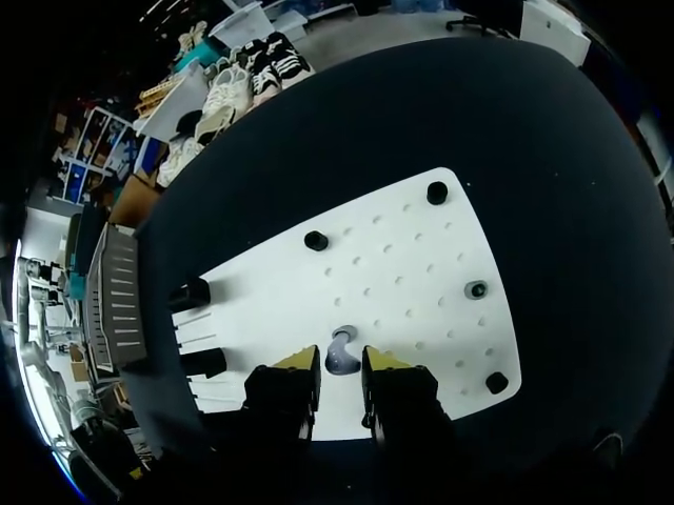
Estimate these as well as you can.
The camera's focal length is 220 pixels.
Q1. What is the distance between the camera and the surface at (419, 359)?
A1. 11.7 centimetres.

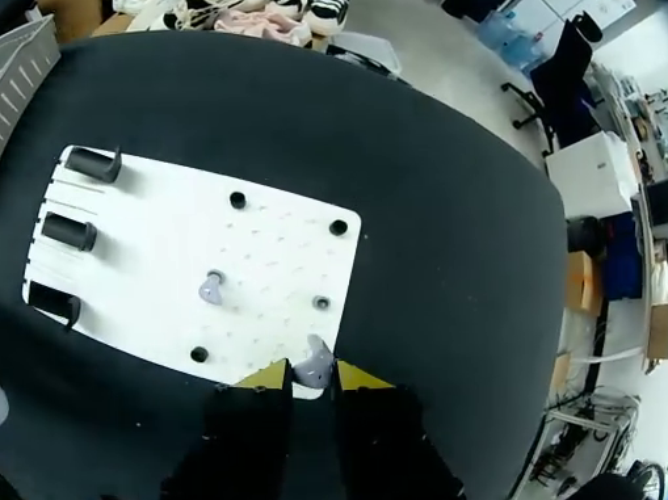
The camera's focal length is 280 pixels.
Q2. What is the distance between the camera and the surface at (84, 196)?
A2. 16.4 centimetres.

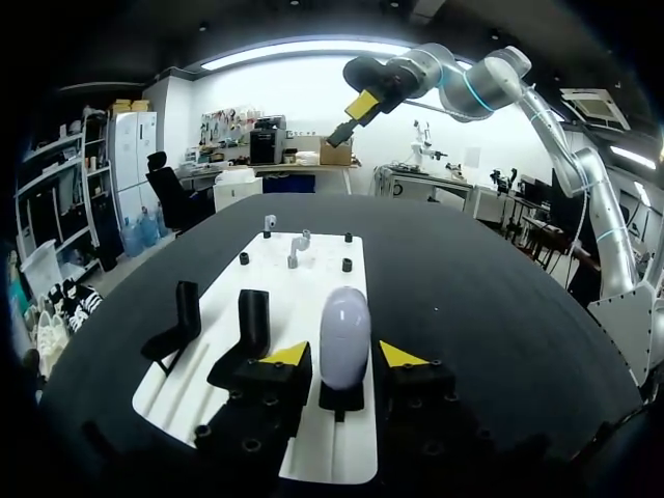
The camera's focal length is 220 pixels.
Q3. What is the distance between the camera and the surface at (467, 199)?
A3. 223.2 centimetres.

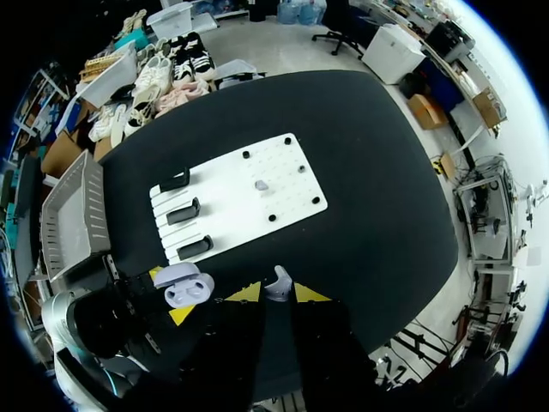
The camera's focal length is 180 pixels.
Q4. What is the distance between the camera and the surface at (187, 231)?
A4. 28.1 centimetres.

